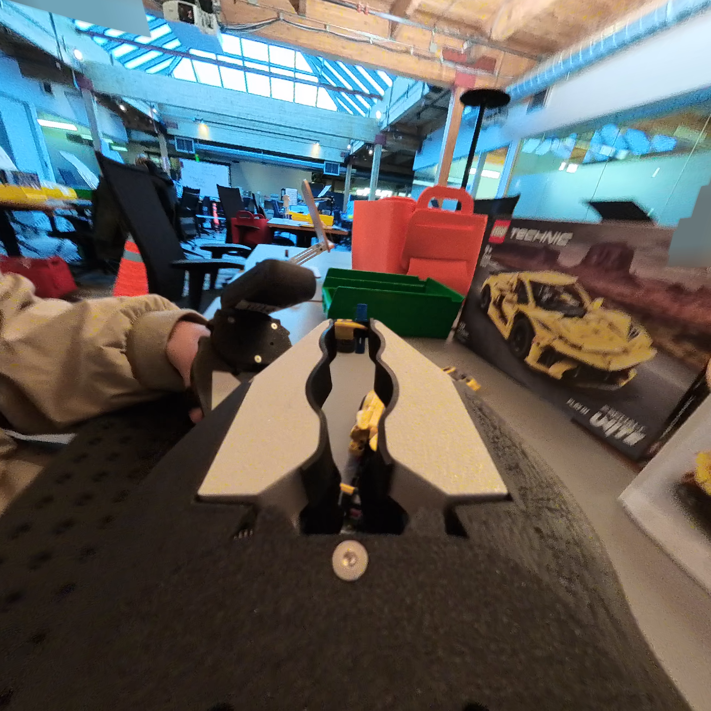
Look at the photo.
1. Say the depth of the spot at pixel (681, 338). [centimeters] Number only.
32.9
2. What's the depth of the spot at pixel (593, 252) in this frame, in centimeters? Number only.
41.4
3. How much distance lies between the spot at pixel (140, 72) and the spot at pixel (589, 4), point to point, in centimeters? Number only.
628.6
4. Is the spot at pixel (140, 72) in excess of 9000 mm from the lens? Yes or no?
no
